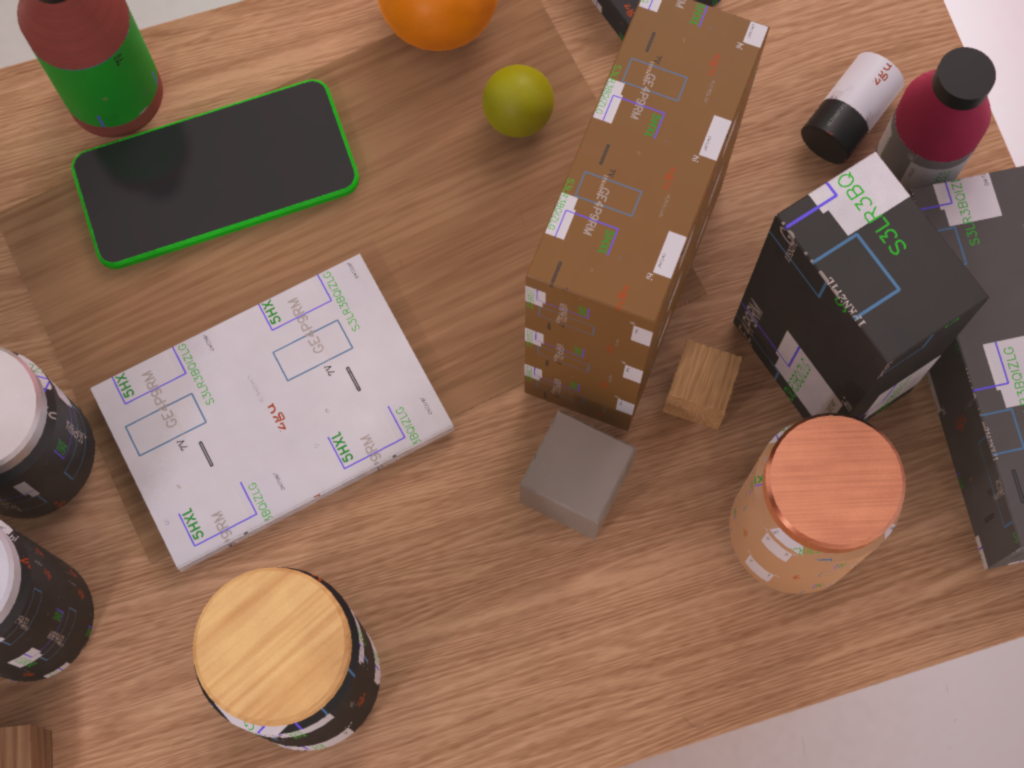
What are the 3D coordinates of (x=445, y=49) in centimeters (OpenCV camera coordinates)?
(-4.0, -20.1, 98.1)

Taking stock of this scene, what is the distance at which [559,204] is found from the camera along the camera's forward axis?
764 millimetres

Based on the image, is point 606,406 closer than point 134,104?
Yes

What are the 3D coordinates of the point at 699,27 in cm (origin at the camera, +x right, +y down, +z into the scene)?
(9.0, -17.2, 78.9)

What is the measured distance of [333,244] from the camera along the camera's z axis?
97.1 cm

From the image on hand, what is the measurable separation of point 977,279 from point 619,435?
21.6 cm

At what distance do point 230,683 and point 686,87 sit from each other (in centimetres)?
35.3

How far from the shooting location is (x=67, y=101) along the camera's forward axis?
0.956 meters

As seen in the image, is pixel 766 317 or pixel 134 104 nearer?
pixel 766 317

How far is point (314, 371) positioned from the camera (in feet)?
3.078

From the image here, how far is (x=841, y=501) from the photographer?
79.6 cm

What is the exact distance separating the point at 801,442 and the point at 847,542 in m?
0.054

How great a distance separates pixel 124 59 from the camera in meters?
0.922

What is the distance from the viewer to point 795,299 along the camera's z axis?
839 millimetres

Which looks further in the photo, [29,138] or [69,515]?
[29,138]

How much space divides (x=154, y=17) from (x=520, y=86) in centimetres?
92.2

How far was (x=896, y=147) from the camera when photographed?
0.907 meters
